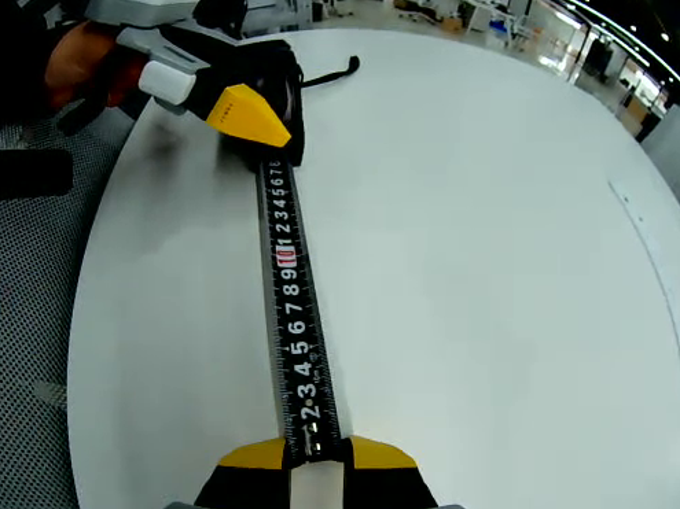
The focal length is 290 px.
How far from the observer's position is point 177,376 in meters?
0.121

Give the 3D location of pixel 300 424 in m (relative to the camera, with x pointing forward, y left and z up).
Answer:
(0.098, 0.015, -0.065)

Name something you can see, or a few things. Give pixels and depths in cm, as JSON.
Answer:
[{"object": "blade", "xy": [290, 317], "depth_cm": 12.6}]

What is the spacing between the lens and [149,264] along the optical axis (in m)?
0.153

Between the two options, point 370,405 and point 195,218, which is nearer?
point 370,405

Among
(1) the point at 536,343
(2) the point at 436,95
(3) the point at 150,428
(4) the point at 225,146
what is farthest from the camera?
(2) the point at 436,95

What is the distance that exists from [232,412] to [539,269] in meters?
0.199

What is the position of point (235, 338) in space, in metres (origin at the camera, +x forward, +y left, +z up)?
(0.133, 0.052, -0.041)

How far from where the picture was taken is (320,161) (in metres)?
0.196

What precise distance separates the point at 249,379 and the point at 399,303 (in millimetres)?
83

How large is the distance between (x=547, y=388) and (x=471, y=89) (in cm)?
30.7

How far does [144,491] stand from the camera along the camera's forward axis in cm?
8.6

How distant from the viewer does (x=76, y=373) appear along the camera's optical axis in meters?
0.114

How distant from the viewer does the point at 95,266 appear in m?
0.151

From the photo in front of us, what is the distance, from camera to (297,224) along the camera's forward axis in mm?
161

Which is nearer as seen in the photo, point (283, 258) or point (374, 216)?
point (283, 258)

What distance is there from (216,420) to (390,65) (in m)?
0.373

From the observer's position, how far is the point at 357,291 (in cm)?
14.8
